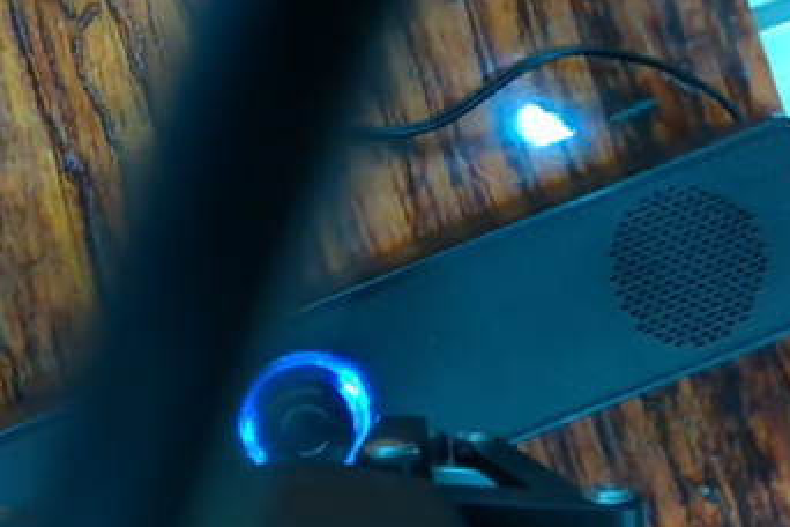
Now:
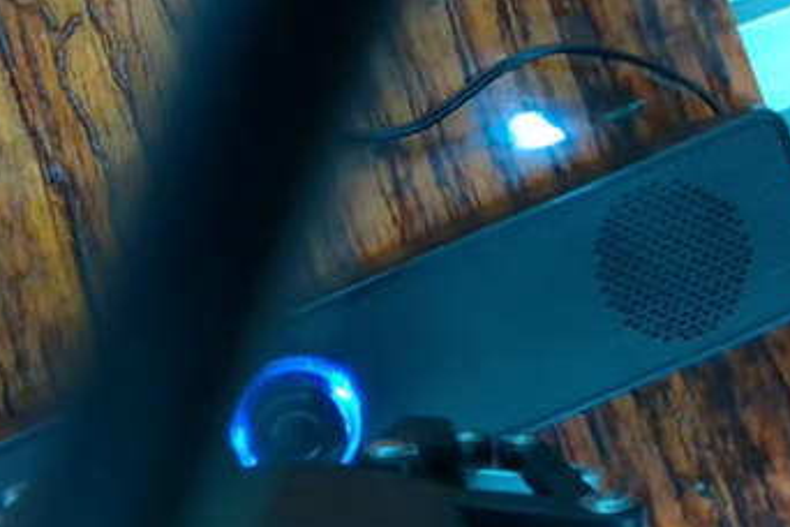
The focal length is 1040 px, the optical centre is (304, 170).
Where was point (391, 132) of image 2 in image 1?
[407, 130]
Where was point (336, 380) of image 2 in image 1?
[345, 375]
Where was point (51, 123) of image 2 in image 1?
[67, 112]
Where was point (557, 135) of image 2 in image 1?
[574, 137]
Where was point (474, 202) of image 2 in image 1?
[489, 201]
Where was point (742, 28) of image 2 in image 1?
[763, 35]
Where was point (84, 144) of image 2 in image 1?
[99, 133]
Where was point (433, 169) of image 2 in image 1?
[447, 167]
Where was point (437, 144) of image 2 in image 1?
[452, 142]
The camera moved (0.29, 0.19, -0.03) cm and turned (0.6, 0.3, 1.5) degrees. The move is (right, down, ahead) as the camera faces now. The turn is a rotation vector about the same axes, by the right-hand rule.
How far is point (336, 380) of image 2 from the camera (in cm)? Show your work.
Same point in image 1: (345, 375)
Lens distortion: small
Without the rotation = (345, 375) rotated by (-0.6, -0.3, -1.5) degrees = (345, 385)
Disparity in x = 345 − 336 = 9 px, too small to triangulate
Estimated depth ≈ 28.7 cm
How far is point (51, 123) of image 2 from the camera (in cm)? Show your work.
Same point in image 1: (67, 112)
Lens distortion: small
Without the rotation = (67, 112) rotated by (-0.6, -0.3, -1.5) degrees = (60, 129)
Disparity in x = 60 − 51 = 9 px, too small to triangulate
Estimated depth ≈ 34.5 cm
